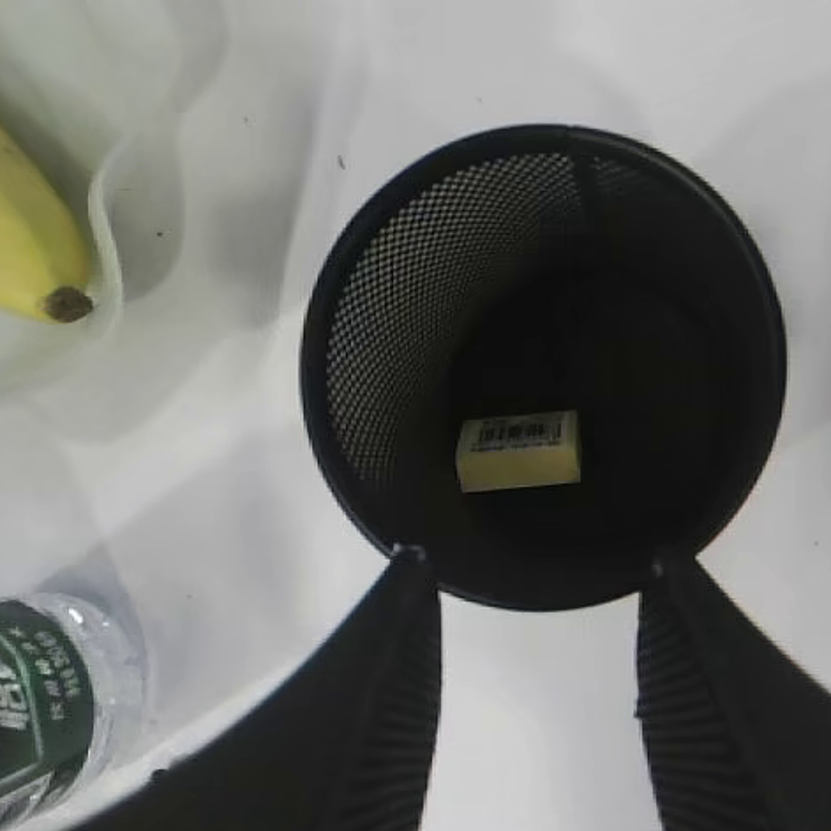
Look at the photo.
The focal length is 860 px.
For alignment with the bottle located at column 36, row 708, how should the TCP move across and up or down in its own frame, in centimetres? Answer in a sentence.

To line the gripper up with the bottle located at column 36, row 708 in its own frame, it should move 12.0 centimetres to the left and 8.4 centimetres down.

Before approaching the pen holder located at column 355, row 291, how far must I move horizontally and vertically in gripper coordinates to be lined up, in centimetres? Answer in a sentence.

The sideways and vertical offset from the gripper's axis to the pen holder located at column 355, row 291 is 3.1 centimetres to the left and 2.4 centimetres up.

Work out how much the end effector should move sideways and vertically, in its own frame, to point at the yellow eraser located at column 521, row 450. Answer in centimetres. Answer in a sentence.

The alignment correction needed for the yellow eraser located at column 521, row 450 in gripper coordinates is 0.1 centimetres to the left and 3.2 centimetres down.

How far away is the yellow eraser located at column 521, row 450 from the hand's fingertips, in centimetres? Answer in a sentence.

Distance from the claw tips to the yellow eraser located at column 521, row 450 is estimated at 10.0 centimetres.

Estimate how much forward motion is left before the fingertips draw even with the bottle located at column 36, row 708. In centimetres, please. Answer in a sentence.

The approach depth from the fingertips to the bottle located at column 36, row 708 is about 6.4 centimetres.

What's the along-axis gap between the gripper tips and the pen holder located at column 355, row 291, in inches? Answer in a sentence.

To be level with the pen holder located at column 355, row 291, the gripper must still advance 2.1 inches.

